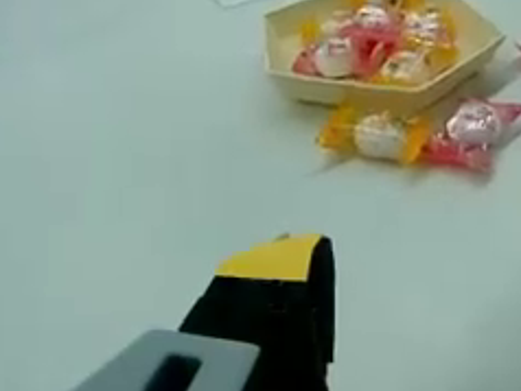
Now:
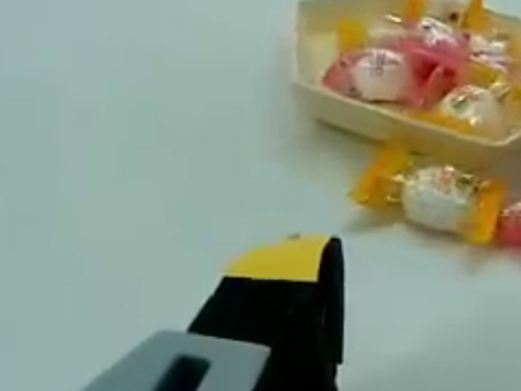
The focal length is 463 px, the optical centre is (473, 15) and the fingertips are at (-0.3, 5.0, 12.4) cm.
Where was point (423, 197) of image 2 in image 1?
[370, 137]
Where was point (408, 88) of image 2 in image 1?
[356, 63]
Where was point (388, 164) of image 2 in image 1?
[342, 117]
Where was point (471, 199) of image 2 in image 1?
[402, 132]
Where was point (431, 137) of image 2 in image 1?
[372, 94]
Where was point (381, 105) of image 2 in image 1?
[339, 79]
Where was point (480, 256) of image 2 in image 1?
[418, 174]
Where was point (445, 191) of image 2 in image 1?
[382, 128]
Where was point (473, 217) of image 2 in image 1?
[405, 145]
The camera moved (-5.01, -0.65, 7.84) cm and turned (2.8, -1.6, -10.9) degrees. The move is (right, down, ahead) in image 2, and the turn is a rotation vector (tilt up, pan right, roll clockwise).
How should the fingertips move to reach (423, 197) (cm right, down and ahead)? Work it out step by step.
Match in image 1: (370, 137)
Lens distortion: too large to triangulate
Depth by eye ≈ 19.6 cm
Right of the camera ≈ -2.2 cm
Down from the camera ≈ 8.2 cm
Offset = (right, down, depth) - fingertips = (-2.2, 8.2, 19.6) - (-0.3, 5.0, 12.4) = (-1.9, 3.2, 7.2) cm
Would closing now pinch that exact spot? no
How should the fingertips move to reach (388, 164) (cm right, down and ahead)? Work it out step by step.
Match in image 1: (342, 117)
Lens distortion: too large to triangulate
Depth by eye ≈ 21.0 cm
Right of the camera ≈ -4.1 cm
Down from the camera ≈ 7.1 cm
Offset = (right, down, depth) - fingertips = (-4.1, 7.1, 21.0) - (-0.3, 5.0, 12.4) = (-3.8, 2.1, 8.6) cm
Would closing now pinch that exact spot? no
